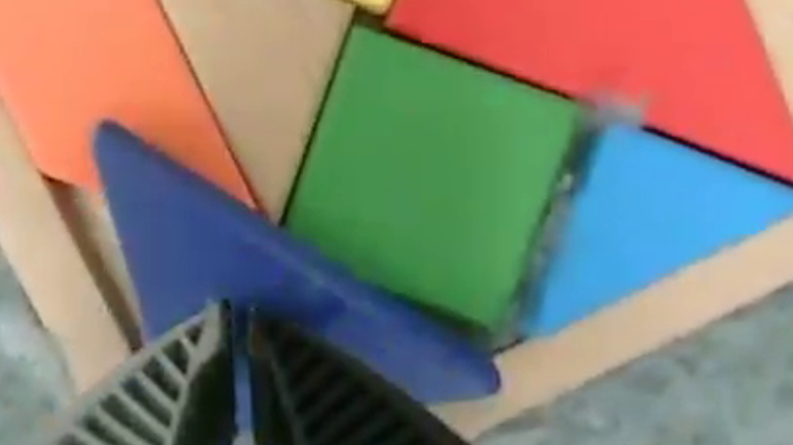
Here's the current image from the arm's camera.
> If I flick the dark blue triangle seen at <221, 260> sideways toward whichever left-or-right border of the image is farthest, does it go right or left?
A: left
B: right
B
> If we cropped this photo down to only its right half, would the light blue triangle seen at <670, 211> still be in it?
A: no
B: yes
B
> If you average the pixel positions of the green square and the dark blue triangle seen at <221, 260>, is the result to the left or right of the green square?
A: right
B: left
B
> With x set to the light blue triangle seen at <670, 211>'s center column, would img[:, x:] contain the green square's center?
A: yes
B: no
B
